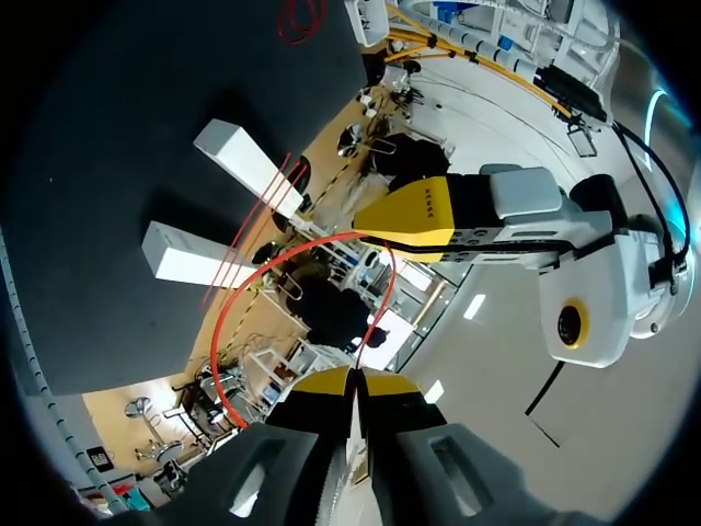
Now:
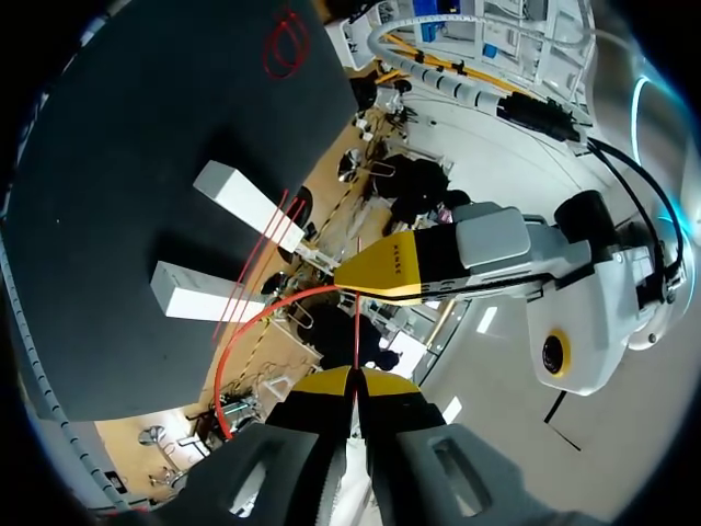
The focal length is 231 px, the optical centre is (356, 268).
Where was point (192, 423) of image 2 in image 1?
[177, 394]
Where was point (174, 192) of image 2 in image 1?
[173, 150]
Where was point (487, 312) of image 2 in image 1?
[475, 299]
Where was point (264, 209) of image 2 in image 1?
[265, 170]
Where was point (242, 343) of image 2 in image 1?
[231, 312]
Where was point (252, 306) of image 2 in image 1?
[244, 271]
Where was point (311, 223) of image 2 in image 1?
[307, 194]
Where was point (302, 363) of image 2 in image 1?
[289, 335]
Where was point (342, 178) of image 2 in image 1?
[341, 152]
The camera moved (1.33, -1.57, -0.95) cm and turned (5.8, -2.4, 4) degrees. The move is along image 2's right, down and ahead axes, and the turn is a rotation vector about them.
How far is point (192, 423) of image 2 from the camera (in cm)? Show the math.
Same point in image 1: (177, 394)
Lens distortion: too large to triangulate
Depth by eye ≈ 164.1 cm
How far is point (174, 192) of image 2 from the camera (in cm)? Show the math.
Same point in image 1: (173, 150)
Lens distortion: too large to triangulate
Depth by eye ≈ 31.4 cm
